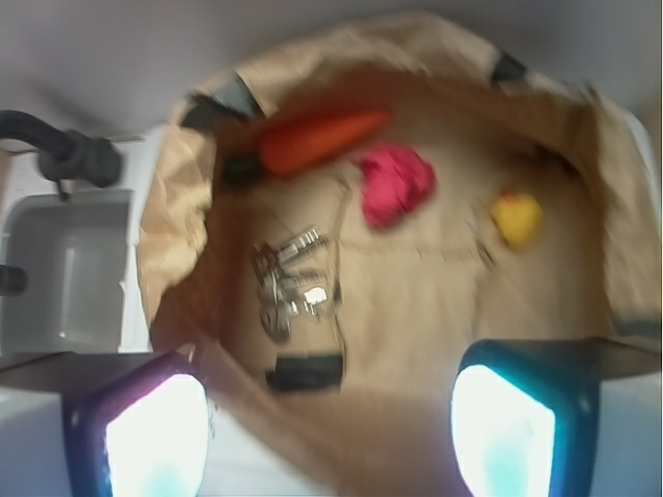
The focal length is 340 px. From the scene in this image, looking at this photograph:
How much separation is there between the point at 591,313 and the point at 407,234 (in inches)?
5.13

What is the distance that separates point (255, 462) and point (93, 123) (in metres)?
0.32

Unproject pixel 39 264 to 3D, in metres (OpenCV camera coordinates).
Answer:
(-0.281, 0.011, 0.330)

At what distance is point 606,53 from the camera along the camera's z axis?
19.0 cm

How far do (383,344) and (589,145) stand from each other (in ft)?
0.55

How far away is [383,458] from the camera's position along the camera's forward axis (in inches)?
8.80

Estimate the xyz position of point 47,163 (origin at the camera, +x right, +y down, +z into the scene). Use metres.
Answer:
(-0.226, -0.076, 0.271)

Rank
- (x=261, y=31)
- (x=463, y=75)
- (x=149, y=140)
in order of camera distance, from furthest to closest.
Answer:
(x=149, y=140)
(x=261, y=31)
(x=463, y=75)

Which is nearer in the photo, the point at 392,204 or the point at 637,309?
the point at 637,309

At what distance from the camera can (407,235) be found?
0.825 feet

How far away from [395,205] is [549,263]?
117mm

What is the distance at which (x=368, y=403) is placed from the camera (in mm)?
234

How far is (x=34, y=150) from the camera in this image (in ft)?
1.10

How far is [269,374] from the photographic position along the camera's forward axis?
244 mm

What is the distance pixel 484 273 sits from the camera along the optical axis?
238mm

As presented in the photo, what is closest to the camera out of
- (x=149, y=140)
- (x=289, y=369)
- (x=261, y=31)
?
(x=261, y=31)

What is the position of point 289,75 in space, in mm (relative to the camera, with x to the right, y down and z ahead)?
(-13, -87, 164)

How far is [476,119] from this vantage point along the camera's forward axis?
23.8cm

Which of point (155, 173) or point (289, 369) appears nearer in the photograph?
point (155, 173)

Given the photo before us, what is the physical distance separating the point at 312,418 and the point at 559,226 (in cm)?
21.8

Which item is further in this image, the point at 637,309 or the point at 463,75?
the point at 463,75

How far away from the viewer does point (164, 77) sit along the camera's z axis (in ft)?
0.79

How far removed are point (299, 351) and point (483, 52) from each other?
20.8cm
